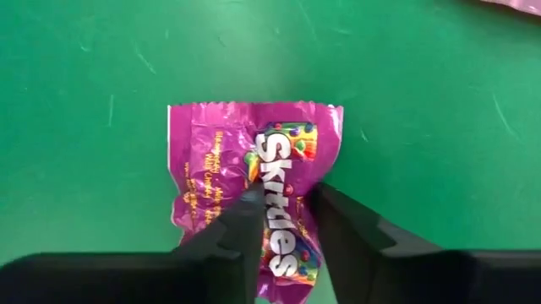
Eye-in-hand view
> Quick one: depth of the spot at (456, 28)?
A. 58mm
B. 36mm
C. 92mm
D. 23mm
C.
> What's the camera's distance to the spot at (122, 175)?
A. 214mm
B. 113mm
B.
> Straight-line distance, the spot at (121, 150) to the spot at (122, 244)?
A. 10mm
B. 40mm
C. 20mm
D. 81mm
B.
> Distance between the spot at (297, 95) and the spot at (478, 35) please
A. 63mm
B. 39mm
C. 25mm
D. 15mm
A.
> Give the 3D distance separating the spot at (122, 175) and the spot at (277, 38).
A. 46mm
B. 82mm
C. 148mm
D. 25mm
B.
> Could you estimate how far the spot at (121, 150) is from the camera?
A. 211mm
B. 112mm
B.
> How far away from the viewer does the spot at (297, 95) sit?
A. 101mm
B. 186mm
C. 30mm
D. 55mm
A.
